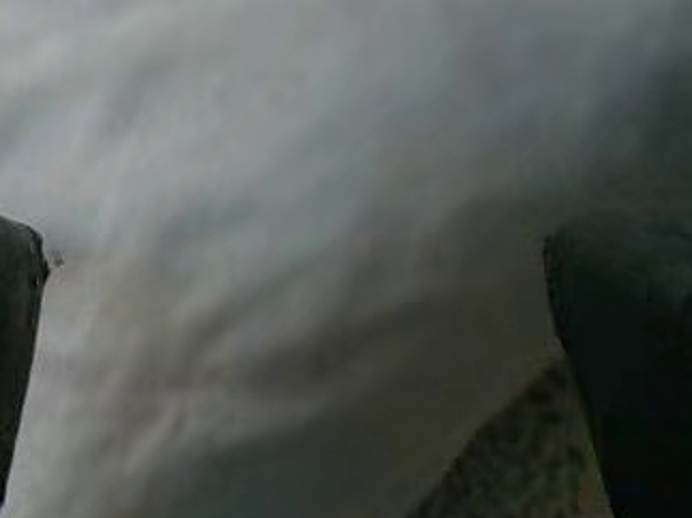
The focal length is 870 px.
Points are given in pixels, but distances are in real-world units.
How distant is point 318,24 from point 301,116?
19 millimetres

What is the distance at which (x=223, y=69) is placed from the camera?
146 millimetres

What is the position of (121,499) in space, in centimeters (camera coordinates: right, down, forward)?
(-3.4, 3.7, 13.3)

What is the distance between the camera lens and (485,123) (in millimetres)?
154

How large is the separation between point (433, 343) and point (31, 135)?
0.250 feet

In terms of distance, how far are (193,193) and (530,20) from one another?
0.07 m

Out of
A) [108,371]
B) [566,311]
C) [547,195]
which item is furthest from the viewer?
[547,195]

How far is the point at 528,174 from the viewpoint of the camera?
0.15 metres

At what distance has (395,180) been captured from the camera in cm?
14.8

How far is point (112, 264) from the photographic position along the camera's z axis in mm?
135

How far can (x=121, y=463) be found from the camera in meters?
0.13

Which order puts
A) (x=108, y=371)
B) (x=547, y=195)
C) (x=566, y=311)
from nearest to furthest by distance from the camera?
(x=566, y=311), (x=108, y=371), (x=547, y=195)

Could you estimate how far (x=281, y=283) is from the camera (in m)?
0.14

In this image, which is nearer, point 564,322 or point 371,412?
point 564,322

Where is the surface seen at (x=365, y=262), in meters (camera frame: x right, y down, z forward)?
(0.003, 0.000, 0.145)

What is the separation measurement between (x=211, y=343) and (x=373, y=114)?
0.05 meters

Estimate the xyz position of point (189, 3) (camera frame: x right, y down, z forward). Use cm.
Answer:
(-2.8, -4.5, 15.0)

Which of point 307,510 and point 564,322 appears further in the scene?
point 307,510

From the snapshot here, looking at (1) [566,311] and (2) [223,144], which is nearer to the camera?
(1) [566,311]

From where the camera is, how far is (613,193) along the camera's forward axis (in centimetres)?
17.3

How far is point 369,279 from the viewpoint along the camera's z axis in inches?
5.70

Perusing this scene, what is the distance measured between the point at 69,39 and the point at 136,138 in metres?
0.03

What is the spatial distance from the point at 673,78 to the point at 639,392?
112 millimetres
